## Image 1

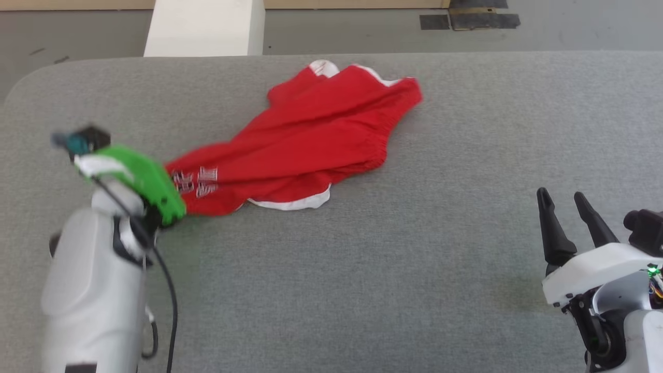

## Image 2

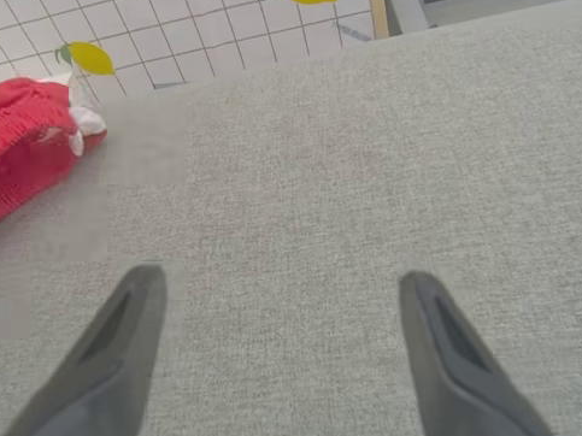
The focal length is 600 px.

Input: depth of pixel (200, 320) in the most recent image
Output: 0.219 m
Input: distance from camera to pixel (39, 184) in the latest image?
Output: 0.304 m
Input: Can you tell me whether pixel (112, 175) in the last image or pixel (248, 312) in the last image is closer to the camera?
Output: pixel (248, 312) in the last image
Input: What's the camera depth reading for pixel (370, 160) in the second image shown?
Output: 0.264 m
